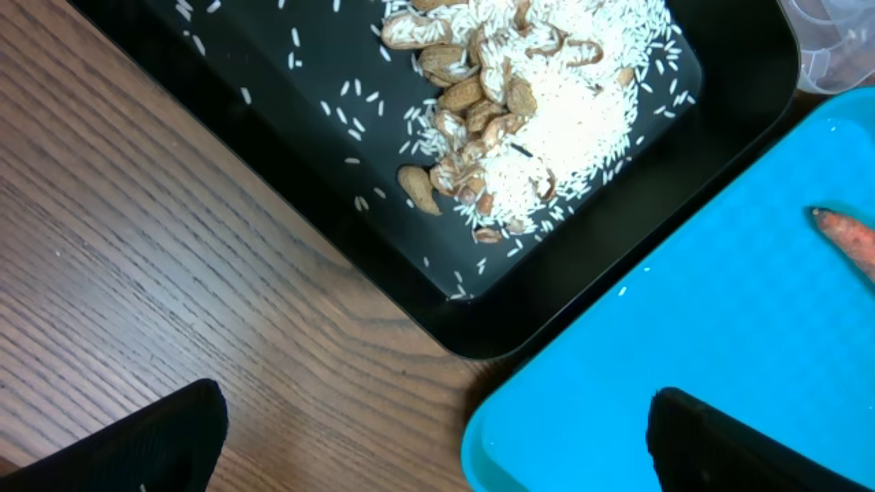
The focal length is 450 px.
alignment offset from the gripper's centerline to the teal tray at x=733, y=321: Right by 17.3 centimetres; down by 8.0 centimetres.
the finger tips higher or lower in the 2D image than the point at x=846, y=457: Higher.
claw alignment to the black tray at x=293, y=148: Left by 6.2 centimetres; up by 2.7 centimetres.
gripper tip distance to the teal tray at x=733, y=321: 23.8 centimetres.
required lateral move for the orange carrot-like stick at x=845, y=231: Right.
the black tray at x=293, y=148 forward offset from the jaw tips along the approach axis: 11.8 centimetres.
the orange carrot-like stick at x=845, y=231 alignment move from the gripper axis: Right by 21.8 centimetres; down by 2.4 centimetres.
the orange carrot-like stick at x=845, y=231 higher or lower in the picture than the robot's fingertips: Higher.
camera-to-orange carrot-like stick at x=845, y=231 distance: 23.5 centimetres.
